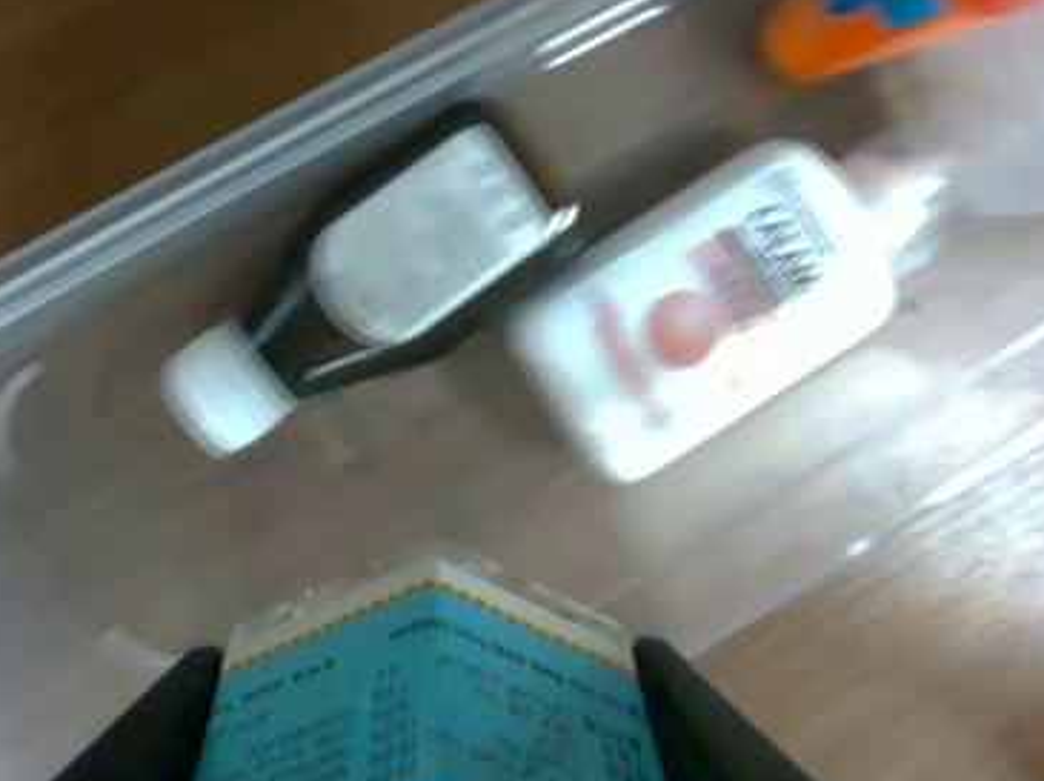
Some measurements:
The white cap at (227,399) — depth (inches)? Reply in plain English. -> The depth of the white cap at (227,399) is 9.3 inches.
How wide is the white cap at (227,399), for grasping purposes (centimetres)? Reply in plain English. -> From the image, the width of the white cap at (227,399) is estimated at 2.5 centimetres.
